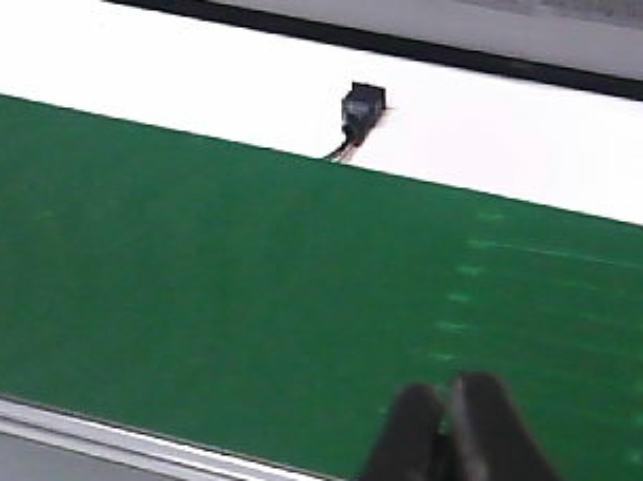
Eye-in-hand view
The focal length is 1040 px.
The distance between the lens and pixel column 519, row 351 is 14.8 inches.
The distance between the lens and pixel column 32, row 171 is 18.3 inches.
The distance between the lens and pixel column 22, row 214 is 17.6 inches.
